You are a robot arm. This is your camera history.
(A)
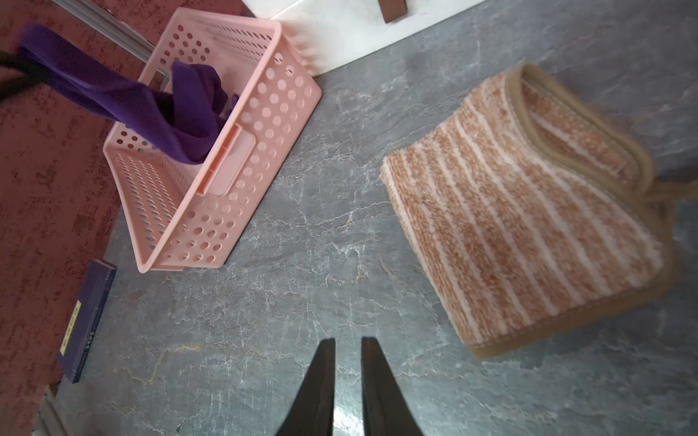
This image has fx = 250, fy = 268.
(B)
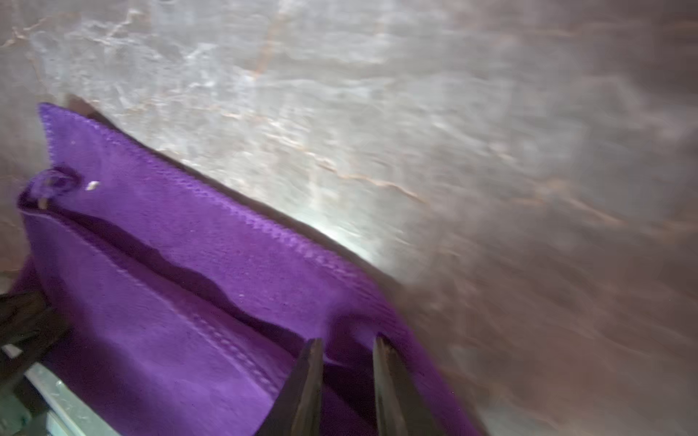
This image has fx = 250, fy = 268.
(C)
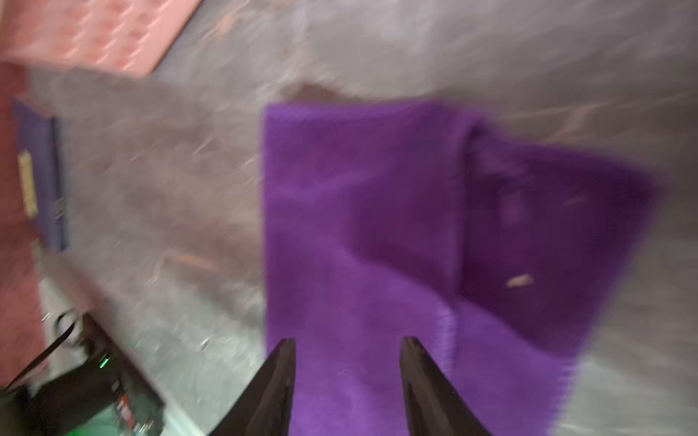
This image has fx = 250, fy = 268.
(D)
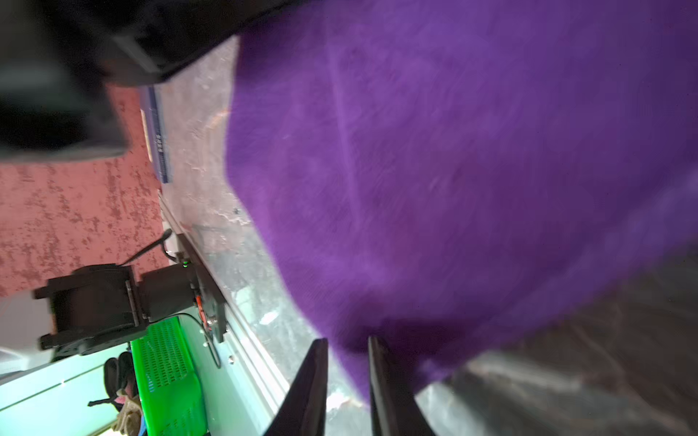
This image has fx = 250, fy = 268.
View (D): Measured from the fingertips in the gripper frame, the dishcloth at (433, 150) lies 25 millimeters right, 72 millimeters up and 8 millimeters forward.
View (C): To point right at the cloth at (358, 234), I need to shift 7 millimeters right and 17 millimeters up.
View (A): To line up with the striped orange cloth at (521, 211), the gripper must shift right.
